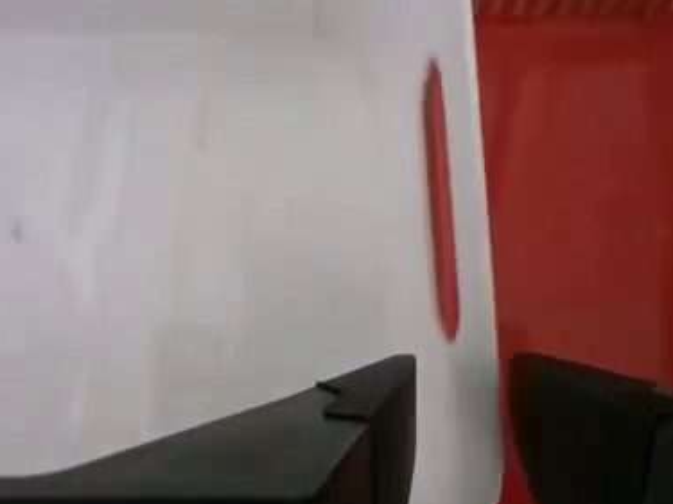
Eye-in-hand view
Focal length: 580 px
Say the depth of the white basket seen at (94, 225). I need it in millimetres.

Estimated at 164 millimetres.

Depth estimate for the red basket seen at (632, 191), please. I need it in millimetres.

184 millimetres or so.

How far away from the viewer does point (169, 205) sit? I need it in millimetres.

166 millimetres.

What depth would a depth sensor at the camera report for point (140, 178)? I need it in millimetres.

166 millimetres, roughly.

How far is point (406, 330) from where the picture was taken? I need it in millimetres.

164 millimetres, roughly.

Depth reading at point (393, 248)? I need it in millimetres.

Maybe 168 millimetres.

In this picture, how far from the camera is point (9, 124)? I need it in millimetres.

Its depth is about 165 millimetres.

